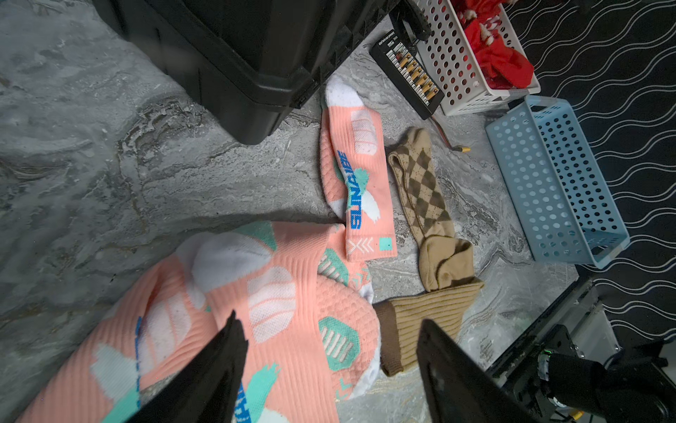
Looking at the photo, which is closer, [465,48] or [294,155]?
[294,155]

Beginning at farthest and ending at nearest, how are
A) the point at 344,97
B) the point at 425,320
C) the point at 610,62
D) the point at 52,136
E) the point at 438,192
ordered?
the point at 610,62
the point at 438,192
the point at 344,97
the point at 52,136
the point at 425,320

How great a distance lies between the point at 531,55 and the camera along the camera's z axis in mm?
571

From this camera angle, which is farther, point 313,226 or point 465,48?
point 465,48

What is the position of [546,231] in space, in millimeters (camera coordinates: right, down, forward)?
(383, 53, 422)

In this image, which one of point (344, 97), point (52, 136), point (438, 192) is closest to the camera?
point (52, 136)

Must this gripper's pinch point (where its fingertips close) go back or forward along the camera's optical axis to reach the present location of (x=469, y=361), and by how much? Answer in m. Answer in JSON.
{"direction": "back", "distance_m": 0.025}

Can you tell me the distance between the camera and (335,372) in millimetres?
231

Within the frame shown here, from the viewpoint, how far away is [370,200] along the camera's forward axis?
0.275 metres

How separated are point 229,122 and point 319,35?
4.82 inches

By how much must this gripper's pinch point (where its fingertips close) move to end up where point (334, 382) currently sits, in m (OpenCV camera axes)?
(0.001, 0.116, 0.135)

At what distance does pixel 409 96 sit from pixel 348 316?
333mm

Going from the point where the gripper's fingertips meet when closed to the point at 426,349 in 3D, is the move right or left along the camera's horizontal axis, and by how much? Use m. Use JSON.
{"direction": "right", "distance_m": 0.035}

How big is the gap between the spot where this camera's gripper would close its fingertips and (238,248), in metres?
0.114

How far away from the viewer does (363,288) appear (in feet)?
0.864

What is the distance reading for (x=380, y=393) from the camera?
10.02 inches

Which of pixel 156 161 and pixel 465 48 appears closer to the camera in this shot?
pixel 156 161

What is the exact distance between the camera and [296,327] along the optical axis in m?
0.211

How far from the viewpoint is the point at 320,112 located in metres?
0.315

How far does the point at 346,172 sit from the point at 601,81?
60.2 cm

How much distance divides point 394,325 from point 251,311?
0.167 meters

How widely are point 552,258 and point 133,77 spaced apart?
64.7 cm

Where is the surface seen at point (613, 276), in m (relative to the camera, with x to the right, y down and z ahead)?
(0.595, 0.151, 0.500)

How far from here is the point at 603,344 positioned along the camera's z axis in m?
0.474

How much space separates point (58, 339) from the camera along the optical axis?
163mm

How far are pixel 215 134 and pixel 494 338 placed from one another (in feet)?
1.495

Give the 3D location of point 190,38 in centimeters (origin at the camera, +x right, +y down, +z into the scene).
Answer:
(-9.3, -9.8, 15.4)
